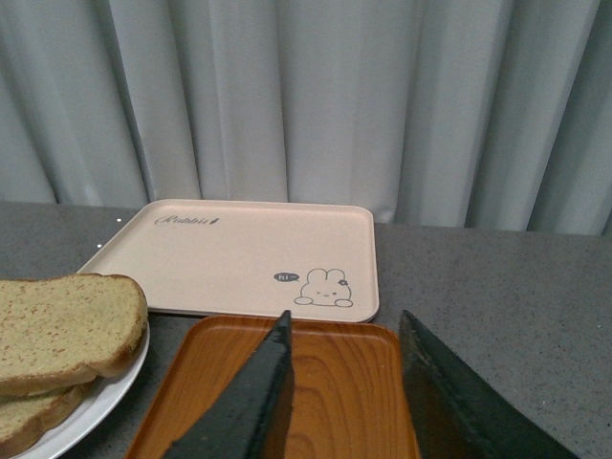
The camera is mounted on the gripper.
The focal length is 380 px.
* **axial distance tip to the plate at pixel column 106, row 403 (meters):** 0.120
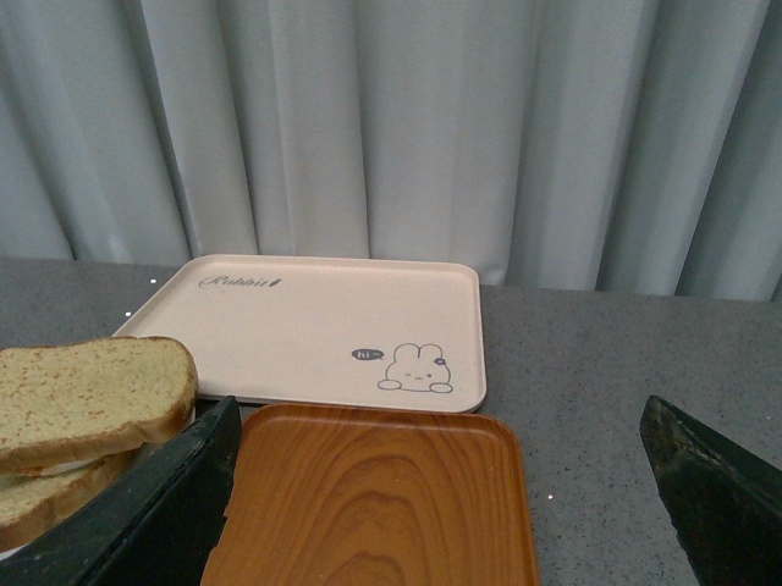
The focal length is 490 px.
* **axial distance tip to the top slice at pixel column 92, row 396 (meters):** 0.177
